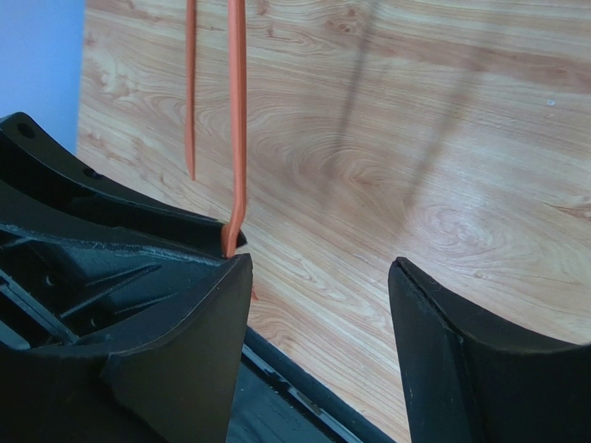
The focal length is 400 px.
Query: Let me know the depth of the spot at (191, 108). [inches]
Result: 15.7
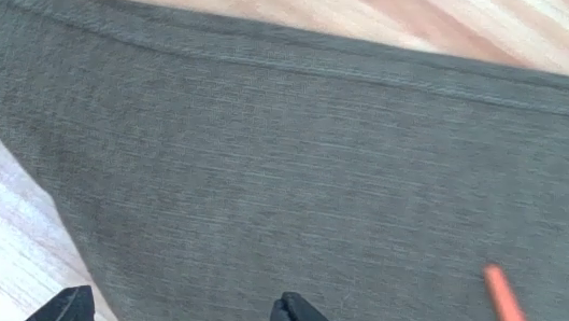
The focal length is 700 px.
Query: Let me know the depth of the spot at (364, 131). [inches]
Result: 10.4
